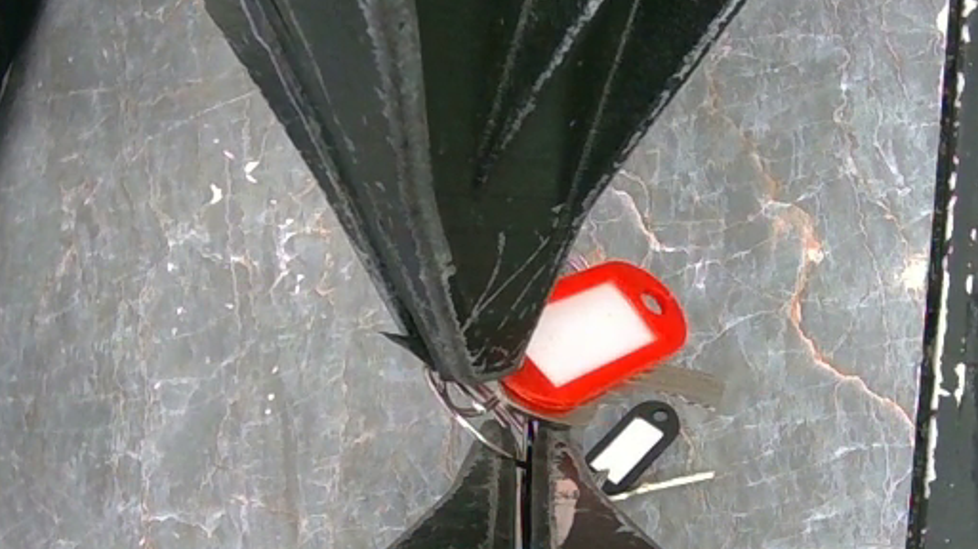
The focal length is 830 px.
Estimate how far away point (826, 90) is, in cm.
34.3
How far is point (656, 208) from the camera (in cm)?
35.8
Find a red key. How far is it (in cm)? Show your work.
Position in the image: (611, 330)
Endpoints: (502, 380), (665, 289)
Span in pixels = √((665 − 502)² + (380 − 289)²) = 187 px
Real span ≈ 3.3 cm
Distance from the camera = focal length × real span / span in pixels = 830 × 3.3 / 187 = 14.6 cm
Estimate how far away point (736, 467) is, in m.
0.329
